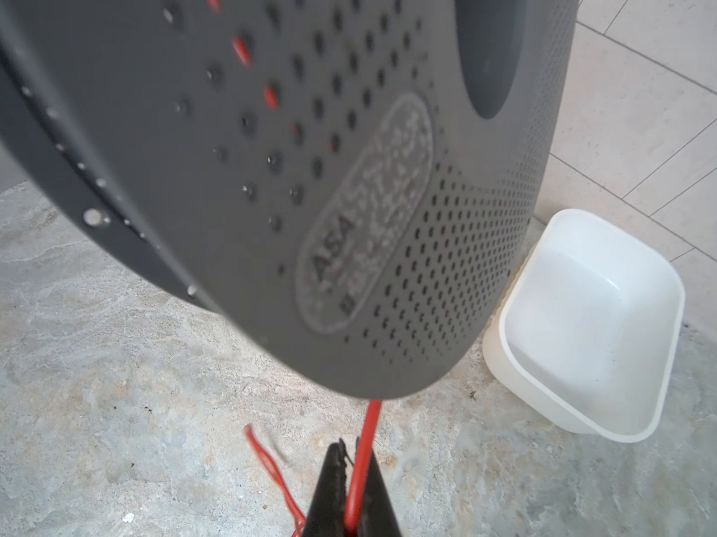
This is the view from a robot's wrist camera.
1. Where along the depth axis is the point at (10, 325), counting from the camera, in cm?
31.2 cm.
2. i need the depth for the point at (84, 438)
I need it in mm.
272 mm.
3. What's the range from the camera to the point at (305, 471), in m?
0.280 m.
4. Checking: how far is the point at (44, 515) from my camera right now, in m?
0.241 m.
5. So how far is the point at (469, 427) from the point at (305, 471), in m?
0.176 m.
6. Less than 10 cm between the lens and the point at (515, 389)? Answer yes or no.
No.
